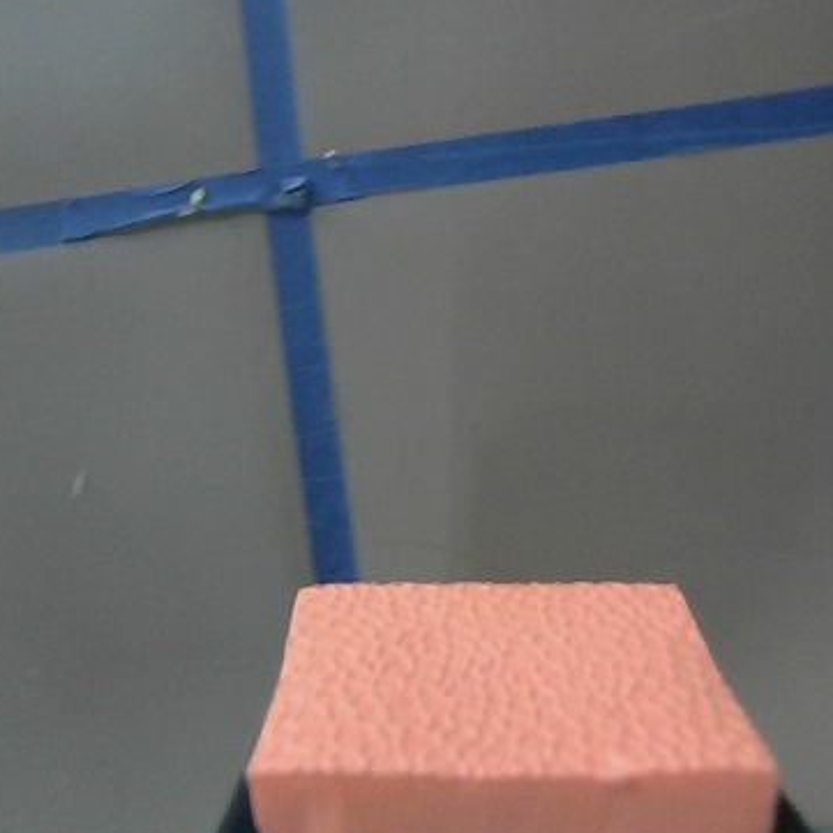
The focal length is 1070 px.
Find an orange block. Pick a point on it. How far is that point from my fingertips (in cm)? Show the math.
Where the fingertips would meet: pixel (492, 772), depth ≈ 16.0 cm
Orange block: pixel (492, 758), depth ≈ 12.7 cm
Forward = object depth − fingertip depth = 12.7 − 16.0 = -3.3 cm
Right of the fingertips ≈ -0.3 cm
Down from the fingertips ≈ -1.4 cm
Total distance = √(forward² + right² + down²) = √((-3.3)² + (-0.3)² + (-1.4)²) = 3.6 cm
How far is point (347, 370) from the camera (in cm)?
23.5
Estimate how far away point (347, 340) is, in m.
0.235
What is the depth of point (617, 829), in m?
0.125
